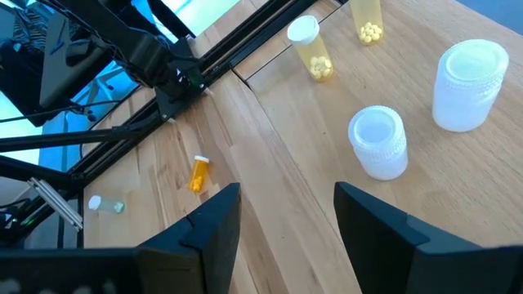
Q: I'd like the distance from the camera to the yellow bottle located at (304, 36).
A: 21.8 cm
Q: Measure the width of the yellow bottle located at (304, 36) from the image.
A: 2.2 cm
